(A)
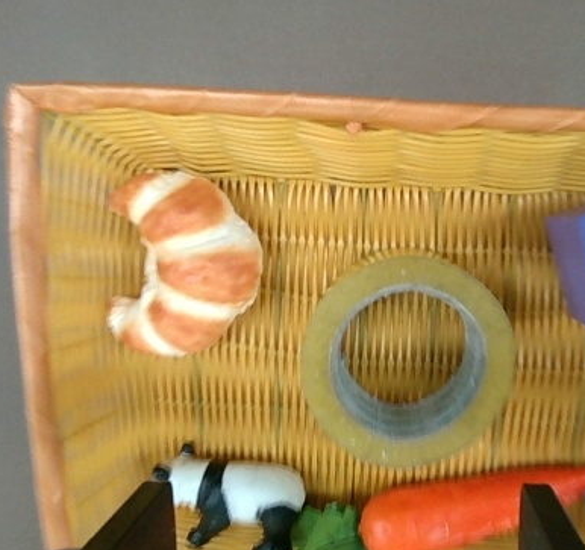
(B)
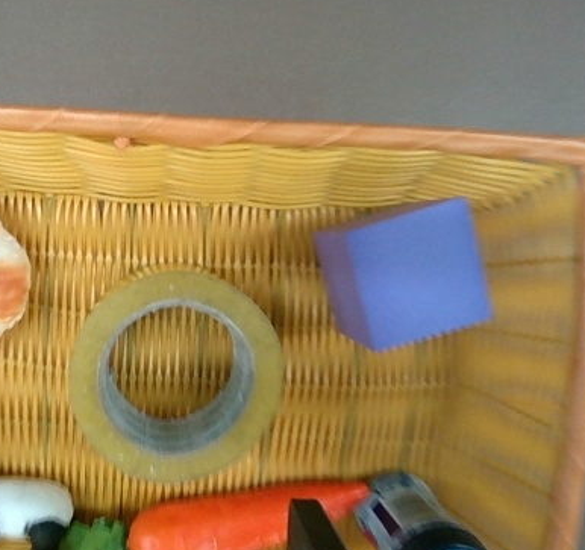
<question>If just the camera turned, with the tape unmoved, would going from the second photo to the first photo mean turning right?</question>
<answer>no</answer>
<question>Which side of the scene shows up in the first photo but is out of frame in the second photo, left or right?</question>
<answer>left</answer>
